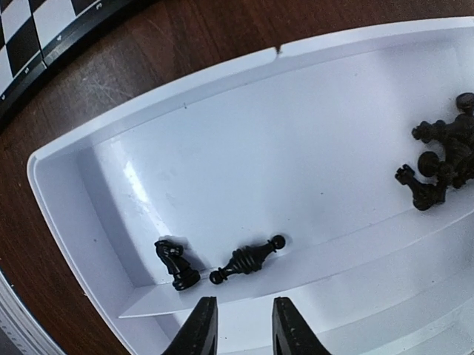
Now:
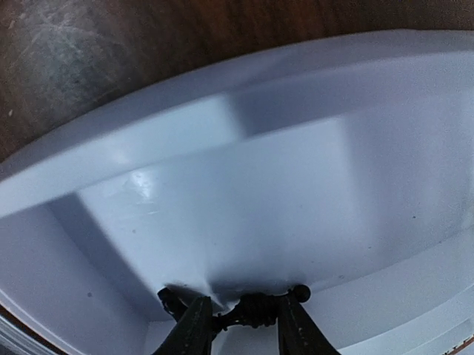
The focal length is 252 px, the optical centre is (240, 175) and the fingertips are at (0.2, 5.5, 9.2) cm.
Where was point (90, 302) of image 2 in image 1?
[94, 245]
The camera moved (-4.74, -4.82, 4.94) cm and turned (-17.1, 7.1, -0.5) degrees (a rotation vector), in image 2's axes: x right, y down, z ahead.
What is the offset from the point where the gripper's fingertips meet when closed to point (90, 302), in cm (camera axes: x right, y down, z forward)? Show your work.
Match in image 1: (94, 245)
Lens distortion: too large to triangulate
Estimated depth ≈ 8.1 cm
Right of the camera ≈ -6.1 cm
Down from the camera ≈ 5.1 cm
From the fingertips = (right, down, depth) − fingertips = (-6.1, 5.1, 8.1) − (0.2, 5.5, 9.2) = (-6.3, -0.4, -1.1) cm
Between the fingers? no
